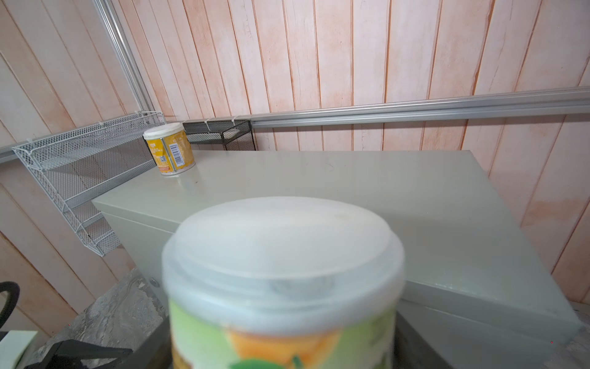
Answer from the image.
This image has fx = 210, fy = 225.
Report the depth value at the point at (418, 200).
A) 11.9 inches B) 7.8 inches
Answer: B)
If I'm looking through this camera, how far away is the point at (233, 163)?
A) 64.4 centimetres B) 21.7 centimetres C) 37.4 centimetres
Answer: C)
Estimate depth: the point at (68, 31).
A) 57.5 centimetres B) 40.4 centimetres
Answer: A)
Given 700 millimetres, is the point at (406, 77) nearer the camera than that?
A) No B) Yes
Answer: B)
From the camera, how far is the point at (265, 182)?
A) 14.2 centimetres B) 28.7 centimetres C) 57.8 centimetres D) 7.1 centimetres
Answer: B)
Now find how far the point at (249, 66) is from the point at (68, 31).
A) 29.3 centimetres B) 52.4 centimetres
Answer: B)
